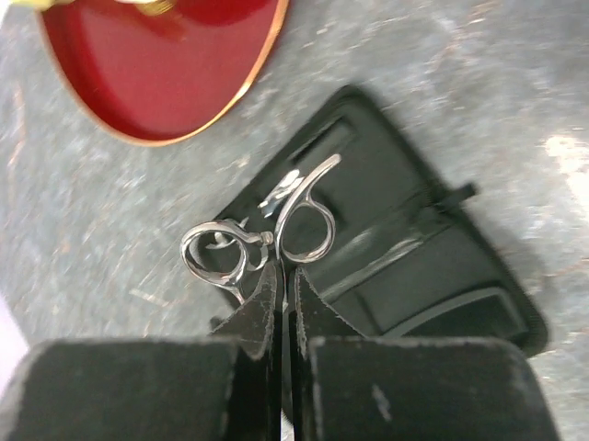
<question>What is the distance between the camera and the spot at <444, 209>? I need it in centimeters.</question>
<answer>That's 24.0 centimeters.</answer>
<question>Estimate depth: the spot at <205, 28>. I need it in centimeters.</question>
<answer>30.2 centimeters or so.</answer>
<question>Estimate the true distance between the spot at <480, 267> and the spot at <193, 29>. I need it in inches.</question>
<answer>It comes to 11.6 inches.</answer>
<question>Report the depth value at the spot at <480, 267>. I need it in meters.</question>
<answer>Maybe 0.225 meters.</answer>
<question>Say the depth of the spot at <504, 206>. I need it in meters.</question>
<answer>0.232 meters, roughly.</answer>
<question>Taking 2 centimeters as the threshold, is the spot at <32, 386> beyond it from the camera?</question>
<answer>Yes</answer>
